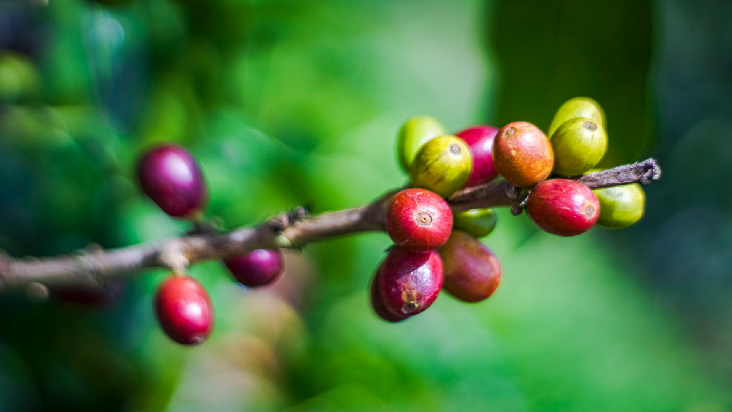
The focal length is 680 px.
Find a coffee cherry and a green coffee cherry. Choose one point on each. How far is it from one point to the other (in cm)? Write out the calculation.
Coffee cherry: at (563, 206), depth ≈ 11.4 cm
Green coffee cherry: at (442, 165), depth ≈ 12.5 cm
Gap in the image plane ≈ 2.0 cm
Depth gap = 12.5 − 11.4 = 1.1 cm
Straight-line distance = √(gap in the image plane² + depth gap²) = √(2.0² + 1.1²) = 2.3 cm
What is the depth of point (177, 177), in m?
0.160
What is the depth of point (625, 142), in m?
0.170
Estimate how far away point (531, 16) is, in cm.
18.0
